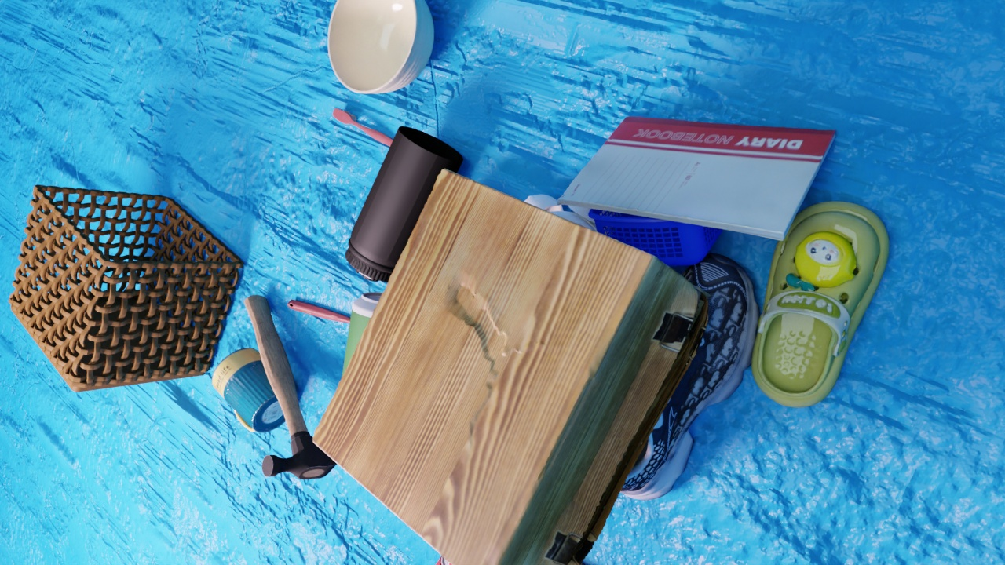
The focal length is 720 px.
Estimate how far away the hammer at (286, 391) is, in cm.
102.6
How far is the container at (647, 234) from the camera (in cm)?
69.5
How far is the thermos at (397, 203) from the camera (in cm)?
89.7
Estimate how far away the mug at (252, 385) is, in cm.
108.0
